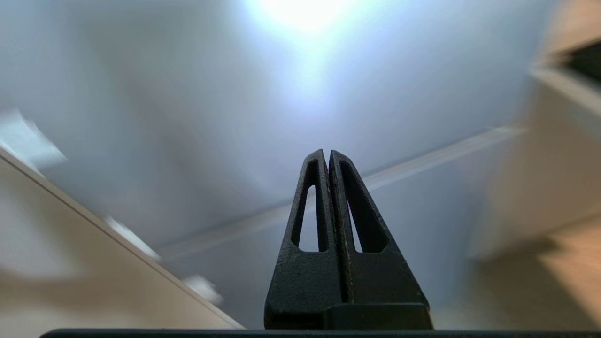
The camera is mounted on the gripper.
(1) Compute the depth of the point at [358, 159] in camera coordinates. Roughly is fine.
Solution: 44 centimetres.
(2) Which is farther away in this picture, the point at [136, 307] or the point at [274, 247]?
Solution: The point at [136, 307].
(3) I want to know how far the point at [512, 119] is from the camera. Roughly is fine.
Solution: 45 centimetres.
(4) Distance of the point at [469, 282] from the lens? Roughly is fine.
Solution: 103 centimetres.
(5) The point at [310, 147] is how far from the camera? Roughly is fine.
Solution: 40 centimetres.
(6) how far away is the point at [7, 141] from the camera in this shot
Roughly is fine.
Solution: 33 centimetres.
